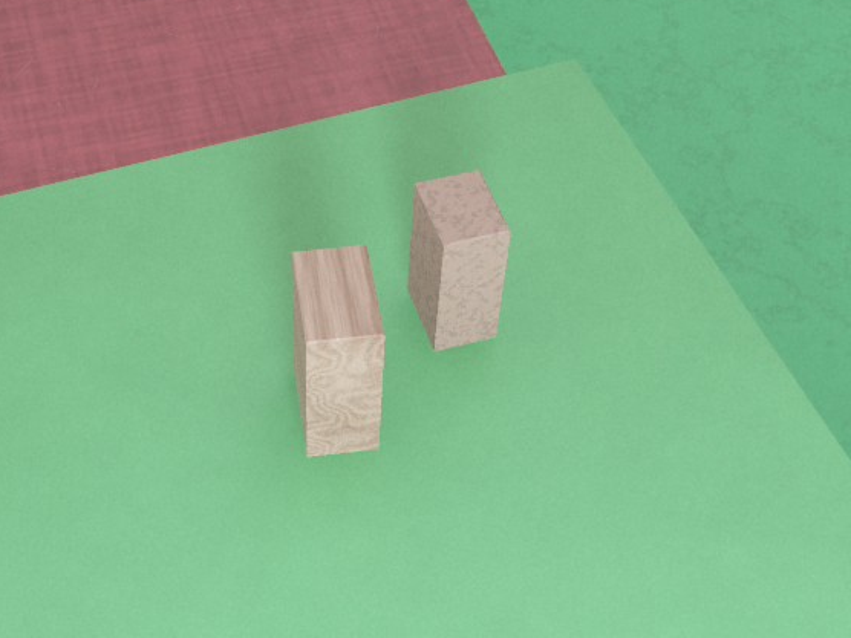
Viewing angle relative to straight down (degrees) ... 39 deg
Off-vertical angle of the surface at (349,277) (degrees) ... 90 deg
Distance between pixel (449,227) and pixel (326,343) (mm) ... 90 millimetres
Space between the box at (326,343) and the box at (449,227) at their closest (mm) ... 35 millimetres
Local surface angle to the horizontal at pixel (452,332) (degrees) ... 90 deg
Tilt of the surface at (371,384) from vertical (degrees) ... 0 deg
